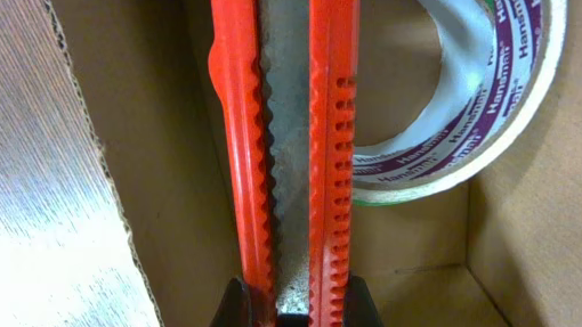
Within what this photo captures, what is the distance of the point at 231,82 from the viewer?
0.066 meters

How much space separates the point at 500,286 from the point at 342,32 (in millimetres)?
174

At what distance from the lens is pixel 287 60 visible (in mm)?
65

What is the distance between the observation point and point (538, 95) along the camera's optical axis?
98 mm

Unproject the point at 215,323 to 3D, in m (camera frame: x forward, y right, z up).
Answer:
(0.069, -0.014, -0.030)

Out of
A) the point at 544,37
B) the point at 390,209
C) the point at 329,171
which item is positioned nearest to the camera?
the point at 329,171

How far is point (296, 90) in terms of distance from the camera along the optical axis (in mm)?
68

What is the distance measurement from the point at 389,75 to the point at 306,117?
0.391 feet

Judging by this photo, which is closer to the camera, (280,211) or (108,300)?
(280,211)

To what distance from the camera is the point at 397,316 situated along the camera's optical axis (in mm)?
194

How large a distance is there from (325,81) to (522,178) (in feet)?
0.416

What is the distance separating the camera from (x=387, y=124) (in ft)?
0.605

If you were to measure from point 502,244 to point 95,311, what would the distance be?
230 mm

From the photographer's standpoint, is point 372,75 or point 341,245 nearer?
point 341,245

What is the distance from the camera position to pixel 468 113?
121 millimetres

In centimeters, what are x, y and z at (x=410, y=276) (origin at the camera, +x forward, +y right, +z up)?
(21.6, 7.0, -6.6)

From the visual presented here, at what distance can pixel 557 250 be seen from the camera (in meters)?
0.136

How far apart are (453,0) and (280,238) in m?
0.109

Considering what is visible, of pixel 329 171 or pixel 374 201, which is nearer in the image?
pixel 329 171

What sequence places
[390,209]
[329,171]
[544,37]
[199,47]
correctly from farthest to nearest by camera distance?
[390,209], [199,47], [544,37], [329,171]

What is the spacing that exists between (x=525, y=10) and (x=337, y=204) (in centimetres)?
8.0

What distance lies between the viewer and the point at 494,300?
0.188 m

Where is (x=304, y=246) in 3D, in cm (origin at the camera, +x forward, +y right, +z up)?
(8.2, 0.3, -1.8)
